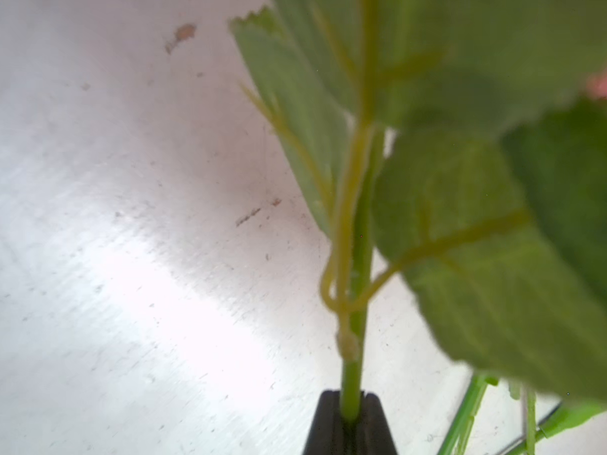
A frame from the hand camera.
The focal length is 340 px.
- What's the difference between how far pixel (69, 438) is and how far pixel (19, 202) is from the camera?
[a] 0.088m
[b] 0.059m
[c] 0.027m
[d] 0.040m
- [c]
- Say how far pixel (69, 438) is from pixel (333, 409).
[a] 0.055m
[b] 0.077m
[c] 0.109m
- [c]
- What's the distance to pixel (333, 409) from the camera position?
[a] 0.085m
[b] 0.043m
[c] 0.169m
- [a]
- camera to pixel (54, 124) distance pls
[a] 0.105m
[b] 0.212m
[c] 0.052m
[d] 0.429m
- [a]
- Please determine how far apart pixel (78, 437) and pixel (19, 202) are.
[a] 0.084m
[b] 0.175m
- [a]
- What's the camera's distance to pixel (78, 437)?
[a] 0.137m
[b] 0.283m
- [a]
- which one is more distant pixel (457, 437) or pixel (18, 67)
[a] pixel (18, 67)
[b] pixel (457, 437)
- [b]
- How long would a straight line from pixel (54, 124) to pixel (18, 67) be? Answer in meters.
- 0.014m
